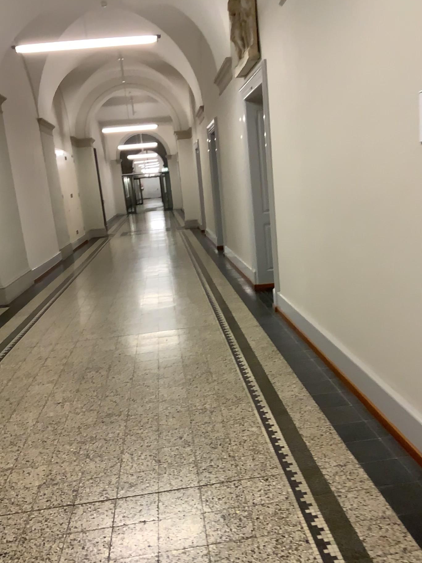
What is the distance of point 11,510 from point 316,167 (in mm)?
2910

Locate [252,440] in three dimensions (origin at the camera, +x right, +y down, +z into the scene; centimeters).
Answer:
(23, 88, 274)

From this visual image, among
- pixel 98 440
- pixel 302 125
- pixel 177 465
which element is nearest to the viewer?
pixel 177 465

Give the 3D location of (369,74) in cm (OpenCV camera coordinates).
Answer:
(84, -109, 259)

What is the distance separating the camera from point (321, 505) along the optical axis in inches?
84.7

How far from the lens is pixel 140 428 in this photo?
2.98m

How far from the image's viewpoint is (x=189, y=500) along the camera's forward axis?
2.27m

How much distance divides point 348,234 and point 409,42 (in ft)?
4.09

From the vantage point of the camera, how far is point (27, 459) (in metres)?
2.77

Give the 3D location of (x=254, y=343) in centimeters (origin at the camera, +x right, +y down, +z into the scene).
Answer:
(37, 53, 422)

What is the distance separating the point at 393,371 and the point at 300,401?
0.66 m

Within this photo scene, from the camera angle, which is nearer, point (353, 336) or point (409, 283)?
point (409, 283)

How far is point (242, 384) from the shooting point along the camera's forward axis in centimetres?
347

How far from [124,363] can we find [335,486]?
2.20m

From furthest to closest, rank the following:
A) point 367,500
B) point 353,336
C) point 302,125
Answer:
point 302,125
point 353,336
point 367,500

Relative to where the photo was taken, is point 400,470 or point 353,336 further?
point 353,336

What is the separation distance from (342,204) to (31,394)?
2586 mm

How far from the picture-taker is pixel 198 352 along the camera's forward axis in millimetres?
4147

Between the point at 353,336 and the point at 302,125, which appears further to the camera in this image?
the point at 302,125

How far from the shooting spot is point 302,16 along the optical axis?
3603mm

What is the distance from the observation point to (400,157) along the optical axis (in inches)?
93.2

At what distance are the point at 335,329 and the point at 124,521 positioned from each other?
208cm

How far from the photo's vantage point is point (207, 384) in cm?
352
